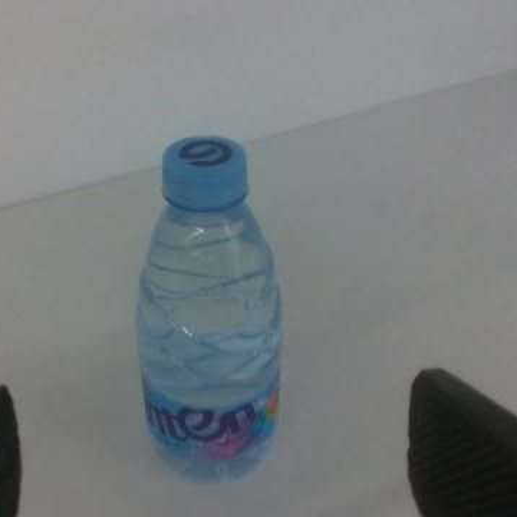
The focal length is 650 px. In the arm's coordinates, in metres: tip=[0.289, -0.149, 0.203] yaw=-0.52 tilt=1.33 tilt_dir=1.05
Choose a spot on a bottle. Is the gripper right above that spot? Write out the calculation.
Bottle: pixel (211, 309)
Where the gripper would land: below the image
Offset right in the image ≈ 0.002 m
Offset up in the image ≈ 0.111 m
Image right, in the arm's axes = (cos(yaw), sin(yaw)) = (cos(-0.52), sin(-0.52)) = (0.868, -0.497)
Image up, in the arm's axes = (-sin(yaw), cos(yaw)) = (0.497, 0.868)
Move = offset right * image right + offset up * image up = 0.002 * (0.868, -0.497) + 0.111 * (0.497, 0.868) = (0.057, 0.095) m
Target = tip + move = (0.289, -0.149) + (0.057, 0.095) = (0.346, -0.054) m
Distance to move = sqrt(0.057^2 + 0.095^2) = 0.111 m
Lined up (within 0.02 m)? 0.111 >= 0.02, so no
